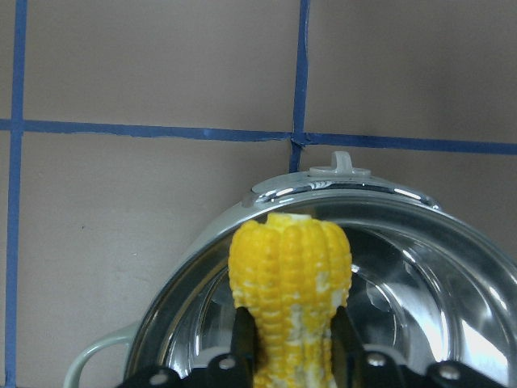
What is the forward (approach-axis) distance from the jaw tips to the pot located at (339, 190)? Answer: 4.1 centimetres
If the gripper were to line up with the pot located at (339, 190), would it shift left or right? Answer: Right
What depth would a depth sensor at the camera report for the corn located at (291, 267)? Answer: 14.6 centimetres
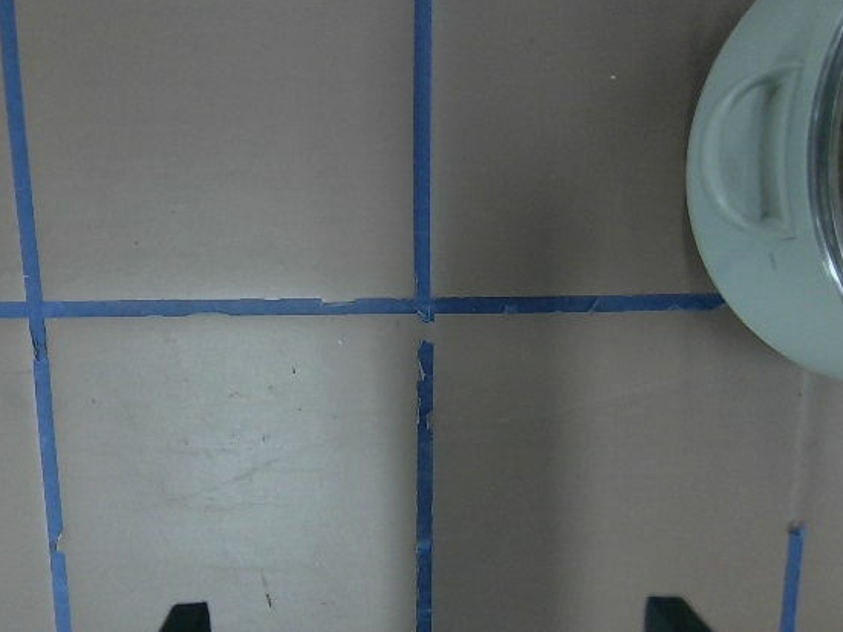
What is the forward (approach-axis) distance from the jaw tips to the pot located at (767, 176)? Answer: 16.4 centimetres
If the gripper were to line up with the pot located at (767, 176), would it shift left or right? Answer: Right
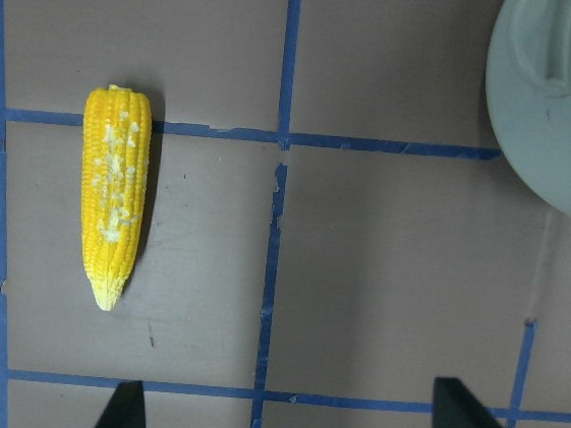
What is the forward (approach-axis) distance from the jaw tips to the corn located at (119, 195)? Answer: 20.6 centimetres
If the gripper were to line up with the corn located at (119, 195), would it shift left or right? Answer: Left
